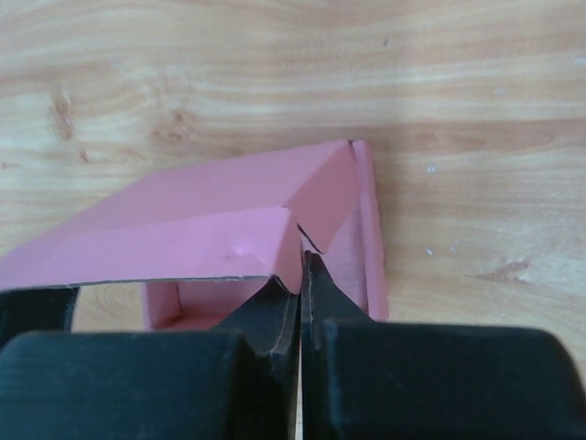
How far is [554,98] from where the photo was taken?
6.55 inches

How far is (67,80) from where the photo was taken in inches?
10.15

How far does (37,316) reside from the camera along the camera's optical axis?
15.4 cm

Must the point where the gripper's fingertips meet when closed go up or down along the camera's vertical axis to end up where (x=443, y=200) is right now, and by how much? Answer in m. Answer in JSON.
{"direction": "up", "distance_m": 0.027}

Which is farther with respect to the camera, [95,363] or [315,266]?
[315,266]

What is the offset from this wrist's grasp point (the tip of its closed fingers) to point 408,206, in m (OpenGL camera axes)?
(0.060, 0.024, -0.043)

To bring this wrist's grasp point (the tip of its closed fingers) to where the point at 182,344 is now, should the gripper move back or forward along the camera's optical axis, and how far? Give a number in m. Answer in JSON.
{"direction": "back", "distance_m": 0.116}

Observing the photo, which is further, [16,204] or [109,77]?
[16,204]

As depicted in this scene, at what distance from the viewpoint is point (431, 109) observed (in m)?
0.18

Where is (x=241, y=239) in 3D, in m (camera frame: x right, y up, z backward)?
(-0.014, -0.005, -0.110)

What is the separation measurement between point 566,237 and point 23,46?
0.34 meters

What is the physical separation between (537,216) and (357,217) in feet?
0.27

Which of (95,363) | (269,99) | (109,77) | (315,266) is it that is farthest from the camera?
(109,77)

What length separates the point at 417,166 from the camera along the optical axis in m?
0.19

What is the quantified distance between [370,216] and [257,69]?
0.10 m

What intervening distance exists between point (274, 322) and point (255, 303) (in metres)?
0.01

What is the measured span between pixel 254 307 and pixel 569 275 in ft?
0.51

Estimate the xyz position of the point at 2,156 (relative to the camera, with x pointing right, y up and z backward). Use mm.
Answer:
(-211, 46, -286)

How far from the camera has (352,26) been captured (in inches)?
7.58

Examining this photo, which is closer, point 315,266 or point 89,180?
point 315,266

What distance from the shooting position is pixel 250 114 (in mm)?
216

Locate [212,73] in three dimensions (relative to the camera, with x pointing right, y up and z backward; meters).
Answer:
(-0.045, 0.082, -0.221)

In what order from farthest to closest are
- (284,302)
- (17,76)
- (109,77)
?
(17,76) > (109,77) > (284,302)

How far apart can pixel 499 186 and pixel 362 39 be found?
96 millimetres

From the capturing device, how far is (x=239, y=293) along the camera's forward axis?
0.23 meters

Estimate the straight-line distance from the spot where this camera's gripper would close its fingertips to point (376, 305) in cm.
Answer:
6.1

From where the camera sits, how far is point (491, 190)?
7.04 inches
